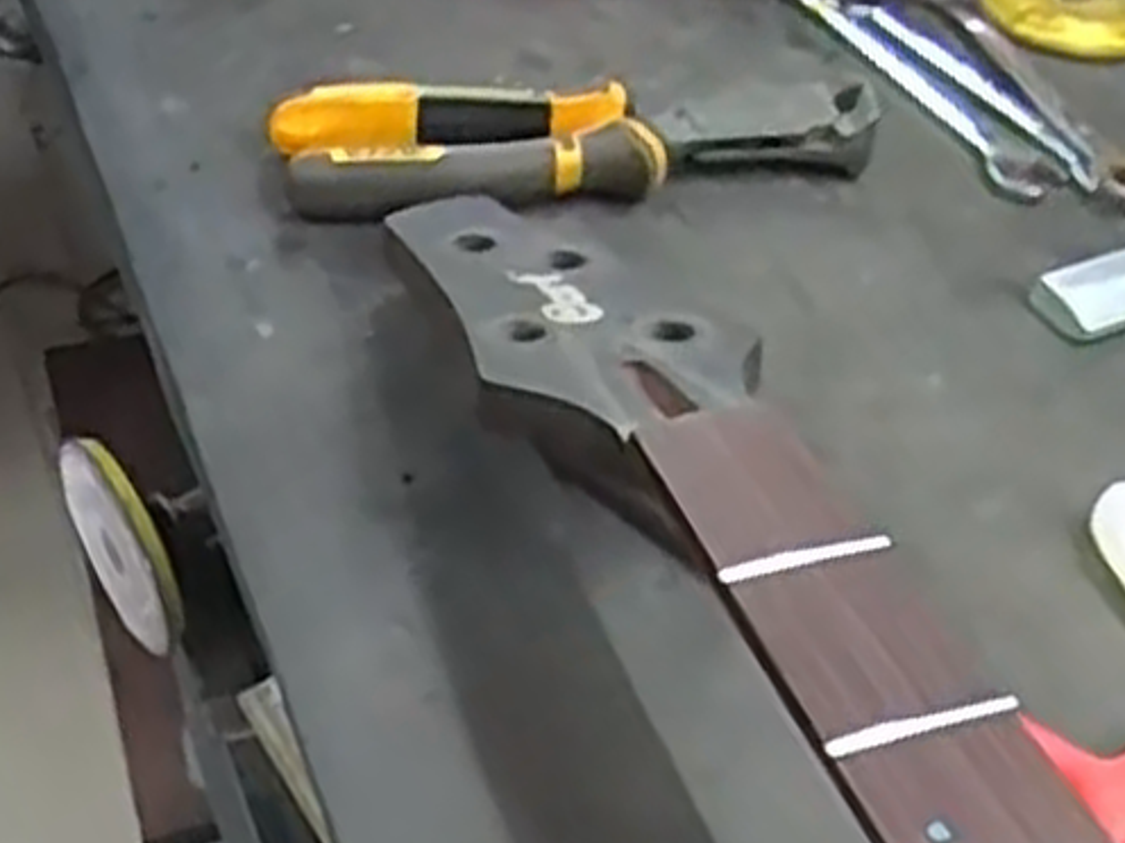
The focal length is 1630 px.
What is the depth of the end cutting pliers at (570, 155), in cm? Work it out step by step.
Opposite edges: (278, 151), (870, 151)
Physical size parallel to the image plane ≈ 20.7 cm
Apparent size = 870 - 278 = 592 px
Depth = focal length · physical size / apparent size = 1630 · 20.7 / 592 = 57.0 cm
